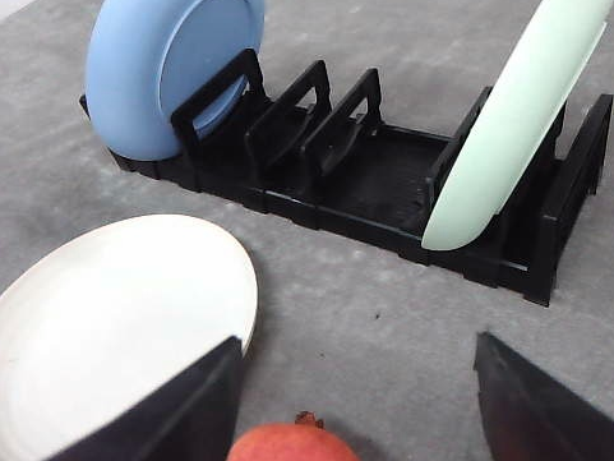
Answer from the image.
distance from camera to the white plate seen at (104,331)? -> 42.5 centimeters.
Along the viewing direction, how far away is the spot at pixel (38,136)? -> 62.7 centimeters.
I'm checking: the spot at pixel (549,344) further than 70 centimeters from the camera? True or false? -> False.
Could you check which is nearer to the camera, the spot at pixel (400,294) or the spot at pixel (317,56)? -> The spot at pixel (400,294).
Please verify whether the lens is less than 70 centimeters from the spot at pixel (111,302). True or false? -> True.
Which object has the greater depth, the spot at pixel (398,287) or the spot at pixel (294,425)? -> The spot at pixel (398,287).
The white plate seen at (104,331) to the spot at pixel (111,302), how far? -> 2.6 centimeters.
